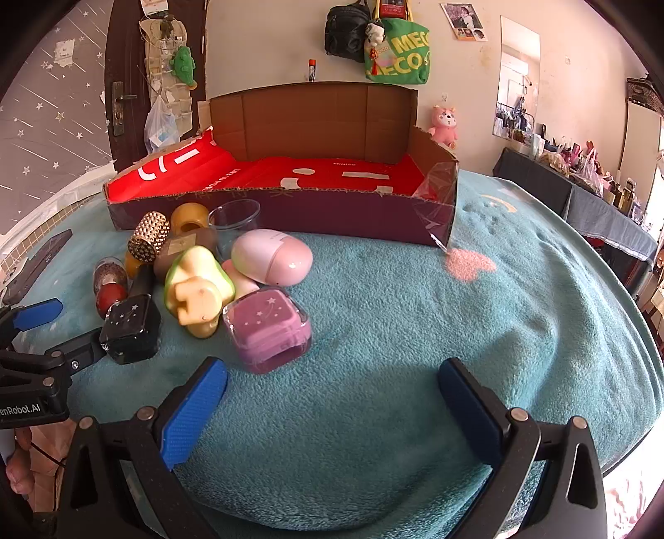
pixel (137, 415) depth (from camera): 0.058 metres
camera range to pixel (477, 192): 0.331 metres
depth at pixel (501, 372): 0.102 metres
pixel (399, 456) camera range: 0.079 metres
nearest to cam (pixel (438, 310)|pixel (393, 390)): Pixel (393, 390)
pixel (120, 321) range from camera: 0.101 metres
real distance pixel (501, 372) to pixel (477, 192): 0.331 metres
